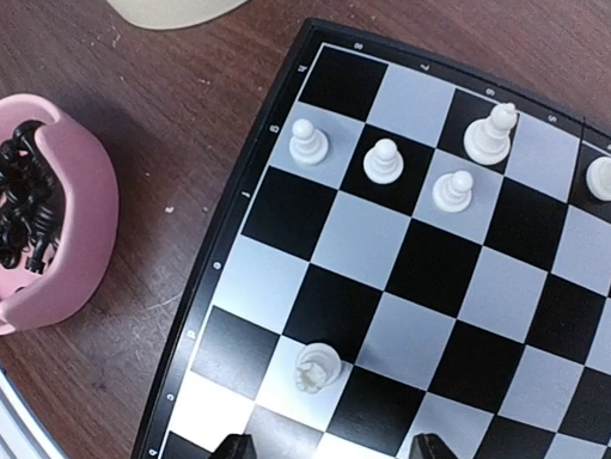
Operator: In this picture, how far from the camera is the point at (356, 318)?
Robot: It's roughly 15.6 cm from the lens.
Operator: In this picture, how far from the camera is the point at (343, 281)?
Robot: It's roughly 15.9 cm from the lens.
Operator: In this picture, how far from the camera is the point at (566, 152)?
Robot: It's roughly 15.2 cm from the lens.
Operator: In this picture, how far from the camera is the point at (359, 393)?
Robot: It's roughly 15.2 cm from the lens.
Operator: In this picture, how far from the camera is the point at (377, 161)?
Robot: It's roughly 15.1 cm from the lens.
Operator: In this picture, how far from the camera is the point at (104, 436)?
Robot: It's roughly 18.2 cm from the lens.
